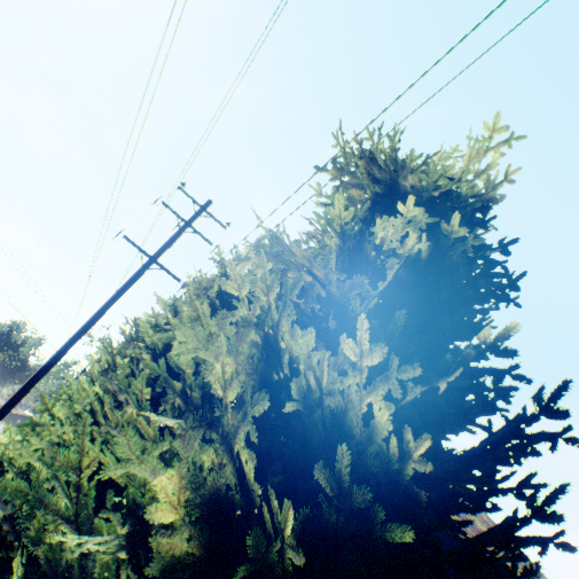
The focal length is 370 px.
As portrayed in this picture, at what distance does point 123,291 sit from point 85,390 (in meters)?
3.16

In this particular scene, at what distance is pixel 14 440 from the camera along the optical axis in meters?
10.5

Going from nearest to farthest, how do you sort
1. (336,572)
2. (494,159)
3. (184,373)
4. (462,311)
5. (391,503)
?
1. (391,503)
2. (336,572)
3. (184,373)
4. (462,311)
5. (494,159)

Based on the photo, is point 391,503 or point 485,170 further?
point 485,170

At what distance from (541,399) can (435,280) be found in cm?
111

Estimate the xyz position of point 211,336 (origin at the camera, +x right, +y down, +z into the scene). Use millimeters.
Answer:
(-598, 353, 2880)

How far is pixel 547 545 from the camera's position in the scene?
2.34 m

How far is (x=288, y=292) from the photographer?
78.2 inches

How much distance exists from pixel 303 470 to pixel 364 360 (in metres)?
0.63

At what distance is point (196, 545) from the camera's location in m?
1.82

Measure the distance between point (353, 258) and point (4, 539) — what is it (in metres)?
8.15

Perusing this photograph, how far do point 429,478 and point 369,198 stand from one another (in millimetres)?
2667

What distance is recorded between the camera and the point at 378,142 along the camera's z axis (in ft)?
12.6

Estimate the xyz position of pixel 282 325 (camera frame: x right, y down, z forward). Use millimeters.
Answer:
(-35, 191, 2061)

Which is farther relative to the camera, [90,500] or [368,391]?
[90,500]

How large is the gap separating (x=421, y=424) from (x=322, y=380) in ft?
2.83

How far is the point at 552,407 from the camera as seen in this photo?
253 centimetres

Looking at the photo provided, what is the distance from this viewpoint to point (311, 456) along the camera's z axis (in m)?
1.91

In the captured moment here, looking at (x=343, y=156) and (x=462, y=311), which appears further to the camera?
(x=343, y=156)

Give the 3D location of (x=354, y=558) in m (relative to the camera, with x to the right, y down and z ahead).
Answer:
(0.27, 1.08, 1.54)

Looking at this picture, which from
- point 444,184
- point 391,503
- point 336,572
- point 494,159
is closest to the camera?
point 391,503

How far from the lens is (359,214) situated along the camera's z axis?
3076mm

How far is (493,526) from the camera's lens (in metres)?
2.31
